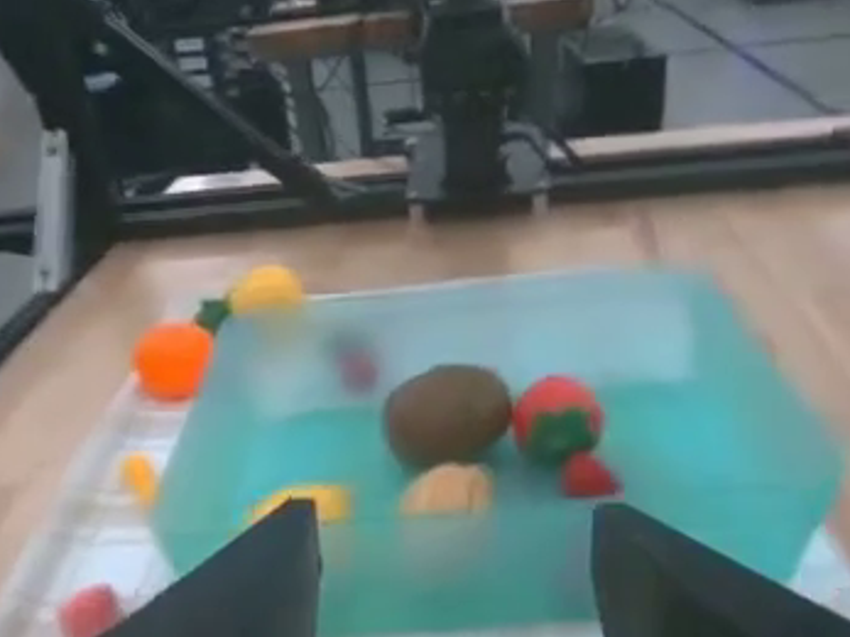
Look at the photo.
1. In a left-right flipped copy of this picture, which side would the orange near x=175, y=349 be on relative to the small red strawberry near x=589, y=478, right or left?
right
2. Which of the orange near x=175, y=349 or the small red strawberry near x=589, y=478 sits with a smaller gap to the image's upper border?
the orange
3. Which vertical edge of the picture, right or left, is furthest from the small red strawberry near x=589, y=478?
left
